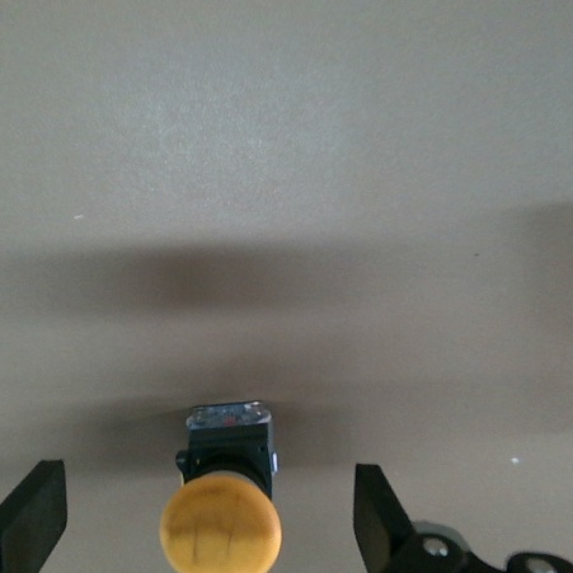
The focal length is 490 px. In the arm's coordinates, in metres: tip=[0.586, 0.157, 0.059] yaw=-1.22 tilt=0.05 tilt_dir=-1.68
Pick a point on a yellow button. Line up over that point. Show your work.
Yellow button: at (220, 534)
Where the gripper would land: (214, 476)
Error right in the image: about 0.002 m
Error up in the image: about -0.010 m
Image right, in the arm's axes = (cos(yaw), sin(yaw)) = (cos(-1.22), sin(-1.22)) = (0.344, -0.939)
Image up, in the arm's axes = (-sin(yaw), cos(yaw)) = (0.939, 0.344)
Move = error right * image right + error up * image up = 0.002 * (0.344, -0.939) + (-0.010) * (0.939, 0.344) = (-0.009, -0.005) m
Goal = tip + move = (0.586, 0.157) + (-0.009, -0.005) = (0.577, 0.152) m
Length of the move = sqrt((-0.009)^2 + (-0.005)^2) = 0.010 m
Lined up to begin with (within 0.02 m)? 0.010 < 0.02, so yes
